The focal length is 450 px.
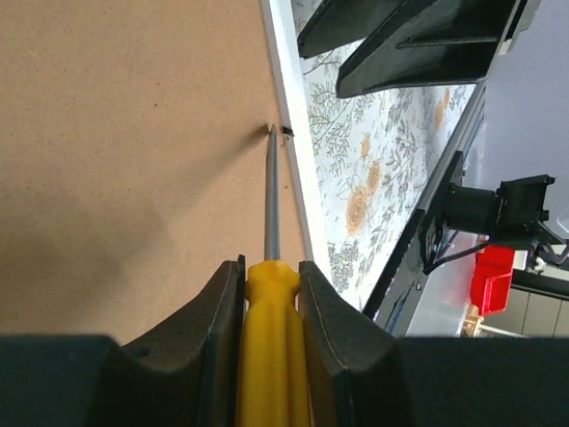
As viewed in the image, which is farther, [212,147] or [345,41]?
[345,41]

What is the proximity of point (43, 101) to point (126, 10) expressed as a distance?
1.53 inches

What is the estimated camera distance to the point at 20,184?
114mm

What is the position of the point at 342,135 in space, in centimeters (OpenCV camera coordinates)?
(4.2, -5.7, 32.8)

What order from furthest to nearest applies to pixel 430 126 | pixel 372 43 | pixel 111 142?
pixel 430 126
pixel 372 43
pixel 111 142

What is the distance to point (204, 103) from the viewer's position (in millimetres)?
167

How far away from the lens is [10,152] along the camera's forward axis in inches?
4.35

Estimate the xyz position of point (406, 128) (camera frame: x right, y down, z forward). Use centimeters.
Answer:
(12.5, -8.7, 45.7)

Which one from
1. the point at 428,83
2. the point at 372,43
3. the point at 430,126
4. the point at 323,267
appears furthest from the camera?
the point at 430,126

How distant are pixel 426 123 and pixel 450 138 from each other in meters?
0.17

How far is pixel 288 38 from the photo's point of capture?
203mm

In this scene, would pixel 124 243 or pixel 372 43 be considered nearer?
pixel 124 243

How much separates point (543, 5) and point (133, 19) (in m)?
0.77

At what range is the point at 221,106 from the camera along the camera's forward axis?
0.18 metres

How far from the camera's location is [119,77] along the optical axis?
5.26 inches

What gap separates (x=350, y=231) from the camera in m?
0.37

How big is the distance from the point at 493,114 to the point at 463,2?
2.379 ft

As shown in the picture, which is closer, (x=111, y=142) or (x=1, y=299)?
(x=1, y=299)

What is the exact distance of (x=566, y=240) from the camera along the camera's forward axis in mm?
534

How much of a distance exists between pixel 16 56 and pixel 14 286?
59 mm

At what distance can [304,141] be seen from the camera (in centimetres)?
23.2

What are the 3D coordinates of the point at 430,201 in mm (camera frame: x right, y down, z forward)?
(191, -16, 586)

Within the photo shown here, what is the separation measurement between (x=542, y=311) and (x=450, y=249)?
4.13 meters
